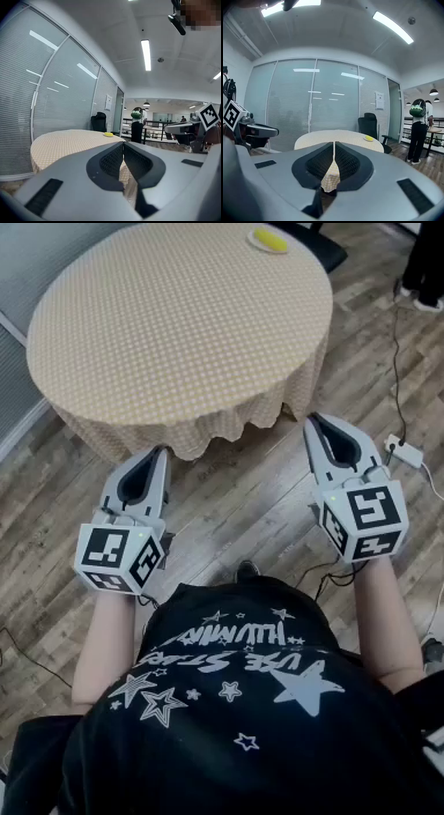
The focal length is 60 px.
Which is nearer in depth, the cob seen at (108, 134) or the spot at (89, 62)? The cob seen at (108, 134)
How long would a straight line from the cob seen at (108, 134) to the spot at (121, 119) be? 7.8 feet
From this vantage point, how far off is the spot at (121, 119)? 10.7 feet
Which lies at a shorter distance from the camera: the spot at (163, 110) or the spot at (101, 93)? The spot at (101, 93)
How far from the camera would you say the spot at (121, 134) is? 11.2 feet
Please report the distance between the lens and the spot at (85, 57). 3.9 feet
